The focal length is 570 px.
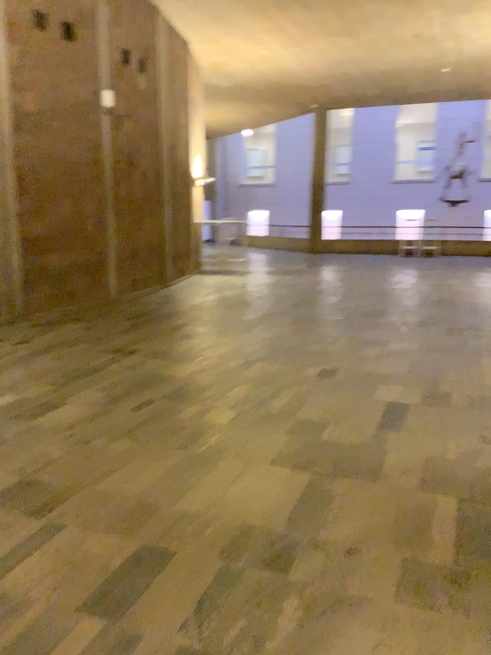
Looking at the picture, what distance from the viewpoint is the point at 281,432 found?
3557 millimetres

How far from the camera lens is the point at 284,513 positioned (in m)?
2.62

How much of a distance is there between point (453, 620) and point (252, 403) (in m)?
2.29

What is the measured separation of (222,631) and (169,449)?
4.87ft

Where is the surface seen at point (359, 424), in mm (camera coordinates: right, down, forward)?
(739, 632, 3711)

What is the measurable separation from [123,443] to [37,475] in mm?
554

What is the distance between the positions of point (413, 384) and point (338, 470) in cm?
173

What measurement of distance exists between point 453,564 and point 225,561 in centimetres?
89

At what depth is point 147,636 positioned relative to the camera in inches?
73.3

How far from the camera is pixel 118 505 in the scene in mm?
2658

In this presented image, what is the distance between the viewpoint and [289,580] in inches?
84.5

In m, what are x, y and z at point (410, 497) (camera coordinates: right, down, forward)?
(0.80, 0.82, 2.77)

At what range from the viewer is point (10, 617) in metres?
1.95

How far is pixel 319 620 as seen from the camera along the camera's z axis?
1.94m

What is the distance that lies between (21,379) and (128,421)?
137 cm

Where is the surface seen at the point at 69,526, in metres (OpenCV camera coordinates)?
(-0.76, 0.87, 2.48)

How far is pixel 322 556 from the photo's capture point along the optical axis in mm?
2296

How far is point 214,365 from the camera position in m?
4.95
